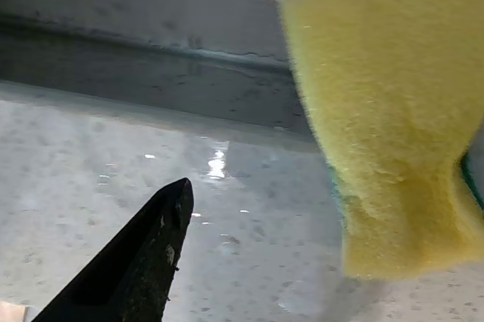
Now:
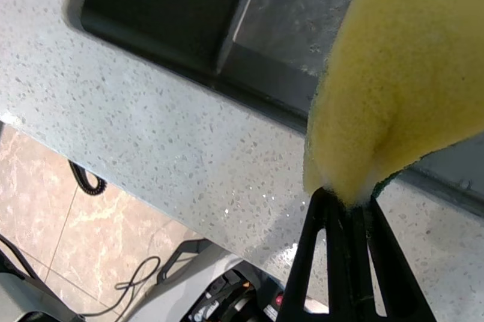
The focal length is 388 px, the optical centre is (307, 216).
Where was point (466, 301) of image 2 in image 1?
[34, 213]
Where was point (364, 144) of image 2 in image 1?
moved
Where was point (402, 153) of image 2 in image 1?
moved
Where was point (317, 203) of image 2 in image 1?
on the gripper
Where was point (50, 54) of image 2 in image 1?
out of view
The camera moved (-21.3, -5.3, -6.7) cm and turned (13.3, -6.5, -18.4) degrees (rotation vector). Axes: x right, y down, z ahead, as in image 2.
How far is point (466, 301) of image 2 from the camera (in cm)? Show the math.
Match in image 1: (34, 213)
Lens distortion: too large to triangulate
Estimated depth: about 25.8 cm
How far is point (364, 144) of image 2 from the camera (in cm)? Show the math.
Match in image 1: it moved, so can't triangulate
Estimated depth: about 12.1 cm
